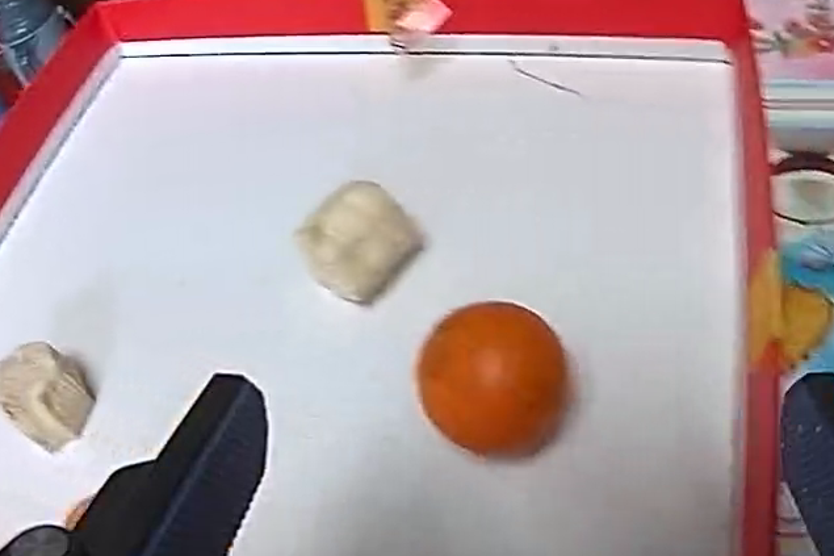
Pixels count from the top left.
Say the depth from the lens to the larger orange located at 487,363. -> Around 16.5 centimeters.
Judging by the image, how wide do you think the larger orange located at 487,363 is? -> Around 3.2 centimeters.
